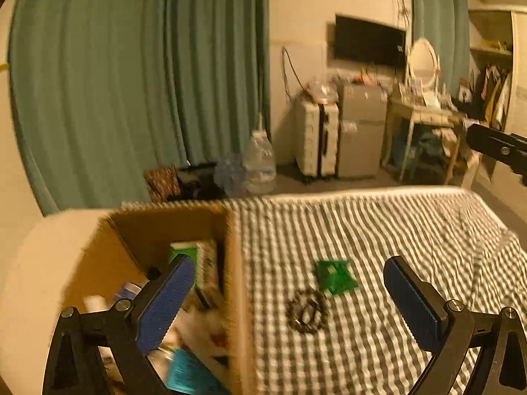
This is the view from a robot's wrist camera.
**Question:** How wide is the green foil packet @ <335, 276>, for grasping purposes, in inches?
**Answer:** 2.4 in, roughly.

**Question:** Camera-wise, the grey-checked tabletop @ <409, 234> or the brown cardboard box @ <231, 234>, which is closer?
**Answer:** The brown cardboard box is in front.

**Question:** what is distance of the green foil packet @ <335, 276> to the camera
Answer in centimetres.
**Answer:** Close to 36.1 cm.

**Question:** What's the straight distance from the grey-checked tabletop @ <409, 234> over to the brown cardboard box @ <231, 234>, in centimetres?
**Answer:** It comes to 39.1 cm.

